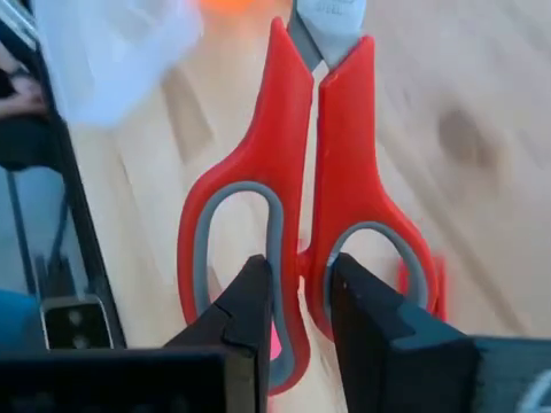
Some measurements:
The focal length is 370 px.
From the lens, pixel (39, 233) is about 181.7 cm away.
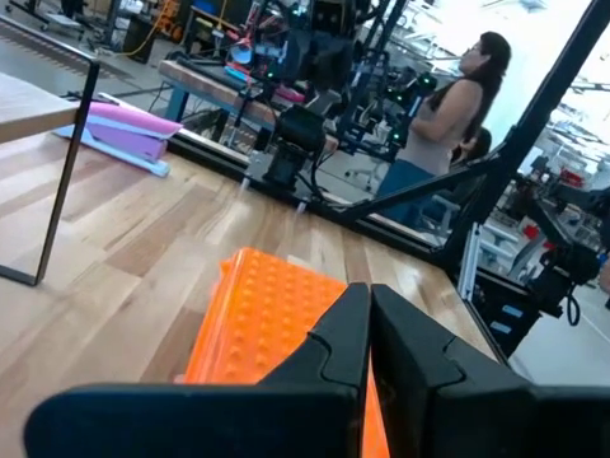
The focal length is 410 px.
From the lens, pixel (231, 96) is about 180.2 cm away.
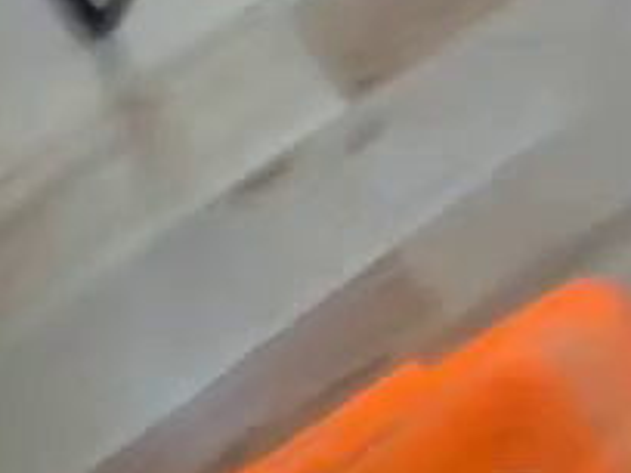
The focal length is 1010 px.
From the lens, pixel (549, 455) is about 32.6 cm away.
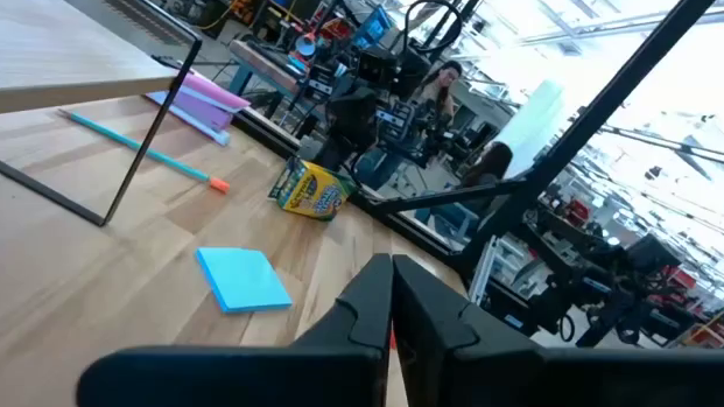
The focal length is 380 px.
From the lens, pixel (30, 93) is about 14.9 cm away.
